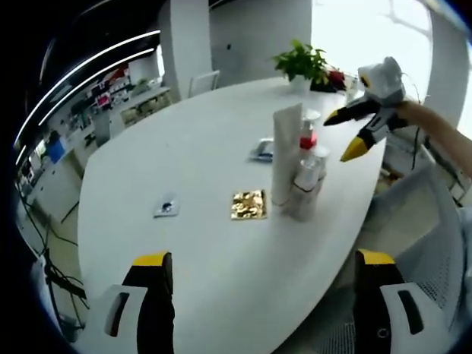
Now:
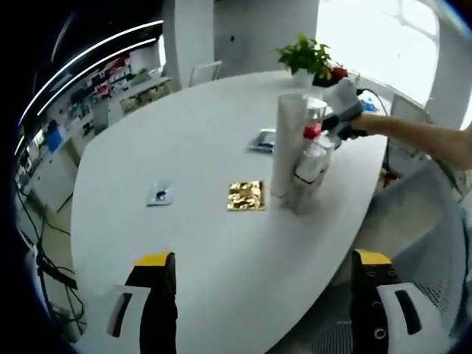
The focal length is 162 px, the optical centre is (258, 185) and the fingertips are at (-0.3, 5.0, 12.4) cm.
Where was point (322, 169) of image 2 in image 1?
[320, 177]
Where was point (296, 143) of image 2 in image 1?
[293, 153]
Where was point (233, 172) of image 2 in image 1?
[235, 183]
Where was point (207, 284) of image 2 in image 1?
[212, 290]
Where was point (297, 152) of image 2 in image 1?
[294, 162]
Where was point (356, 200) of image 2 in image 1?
[355, 205]
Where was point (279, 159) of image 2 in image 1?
[278, 170]
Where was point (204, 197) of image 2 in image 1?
[208, 207]
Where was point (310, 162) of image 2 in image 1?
[307, 172]
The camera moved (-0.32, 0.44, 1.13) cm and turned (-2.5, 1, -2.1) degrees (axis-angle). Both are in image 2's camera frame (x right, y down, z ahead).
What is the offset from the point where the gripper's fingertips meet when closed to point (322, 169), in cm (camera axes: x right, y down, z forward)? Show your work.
Match in image 1: (320, 177)
Lens distortion: small
With the camera's turn undone = (320, 177) rotated by (2.5, -1, 2.1) degrees = (317, 172)
Disparity in x = 317 - 322 = -5 px, too small to triangulate
Depth ~ 21.1 cm
Right of the camera ~ 8.9 cm
Down from the camera ~ -2.2 cm
Offset = (right, down, depth) - fingertips = (8.9, -2.2, 21.1) - (-0.3, 5.0, 12.4) = (9.2, -7.2, 8.7) cm
Would closing now pinch that exact spot? no
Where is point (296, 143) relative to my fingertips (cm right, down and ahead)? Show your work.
Match in image 1: (293, 153)
Lens distortion: small
With the camera's turn undone = (293, 153) rotated by (2.5, -1, 2.1) degrees = (292, 147)
Disparity in x = 292 - 296 = -4 px, too small to triangulate
Depth ~ 18.3 cm
Right of the camera ~ 4.5 cm
Down from the camera ~ -4.9 cm
Offset = (right, down, depth) - fingertips = (4.5, -4.9, 18.3) - (-0.3, 5.0, 12.4) = (4.8, -9.9, 5.9) cm
Would closing now pinch that exact spot? no
